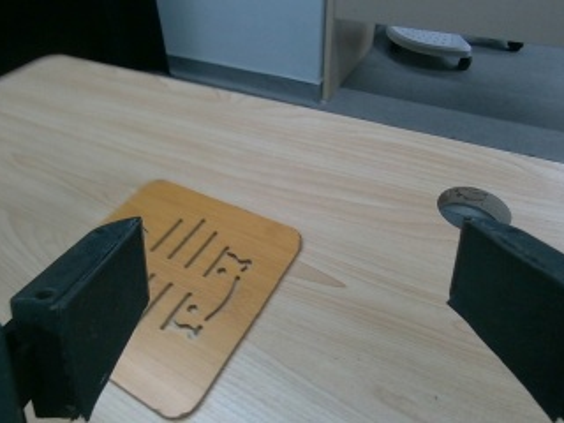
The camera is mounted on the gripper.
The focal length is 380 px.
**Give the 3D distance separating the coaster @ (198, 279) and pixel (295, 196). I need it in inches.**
4.0 inches.

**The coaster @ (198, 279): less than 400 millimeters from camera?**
Yes.

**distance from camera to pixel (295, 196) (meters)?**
0.297 meters.

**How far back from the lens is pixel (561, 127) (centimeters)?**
139.2 centimeters.

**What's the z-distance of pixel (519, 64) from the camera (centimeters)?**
174.3 centimeters.

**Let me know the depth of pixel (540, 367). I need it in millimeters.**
73 millimeters.

